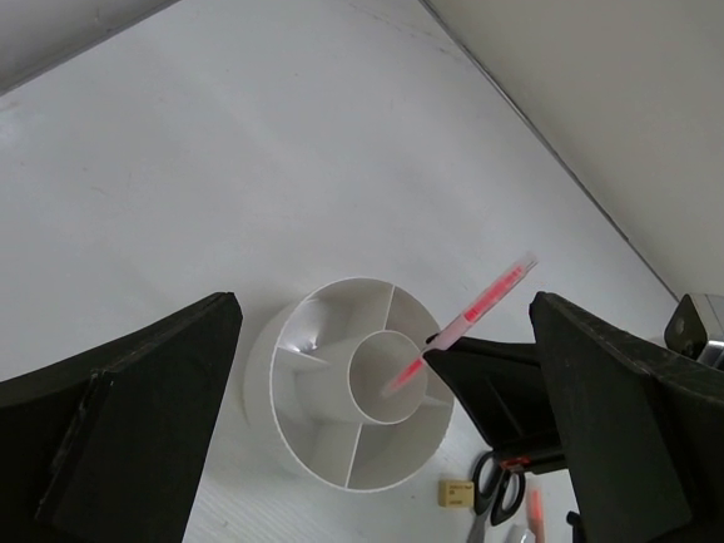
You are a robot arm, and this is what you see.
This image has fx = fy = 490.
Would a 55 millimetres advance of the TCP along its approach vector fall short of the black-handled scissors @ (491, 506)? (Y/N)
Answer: N
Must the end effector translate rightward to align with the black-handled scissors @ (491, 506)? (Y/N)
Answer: Y
